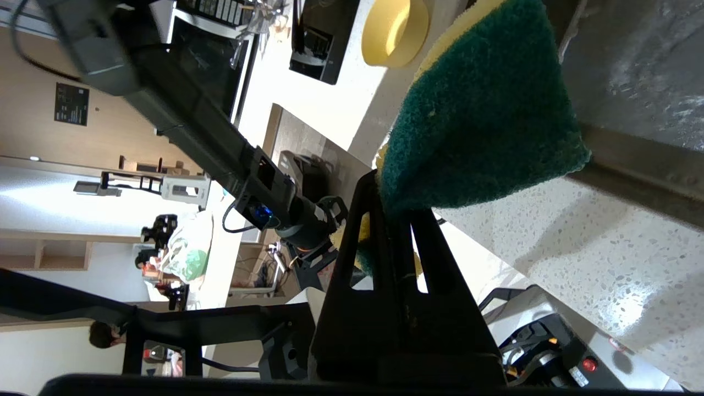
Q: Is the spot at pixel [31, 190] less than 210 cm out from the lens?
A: Nope
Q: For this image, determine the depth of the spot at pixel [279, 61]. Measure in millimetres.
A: ~1089 mm
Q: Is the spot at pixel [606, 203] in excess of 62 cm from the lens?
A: Nope
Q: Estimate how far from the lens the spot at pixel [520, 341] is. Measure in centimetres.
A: ~98.6 cm
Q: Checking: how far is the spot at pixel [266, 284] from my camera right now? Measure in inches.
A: ~134.5 in
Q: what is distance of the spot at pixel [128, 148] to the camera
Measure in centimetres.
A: ~314.8 cm
